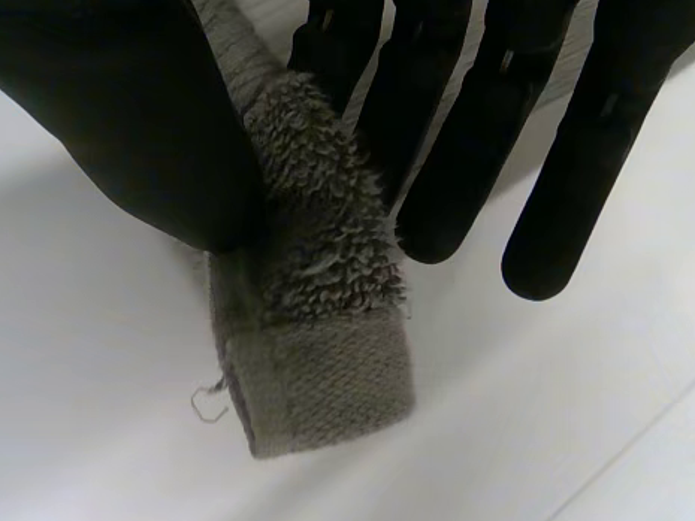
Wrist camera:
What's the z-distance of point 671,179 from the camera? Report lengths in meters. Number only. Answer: 0.245
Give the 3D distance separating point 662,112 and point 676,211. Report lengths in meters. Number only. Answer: 0.042
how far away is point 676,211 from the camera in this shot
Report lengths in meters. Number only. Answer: 0.243
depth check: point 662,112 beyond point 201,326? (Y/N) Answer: Y
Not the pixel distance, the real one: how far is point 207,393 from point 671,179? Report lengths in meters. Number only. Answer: 0.205
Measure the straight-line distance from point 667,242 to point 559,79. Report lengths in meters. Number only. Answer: 0.081
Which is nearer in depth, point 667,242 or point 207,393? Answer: point 207,393
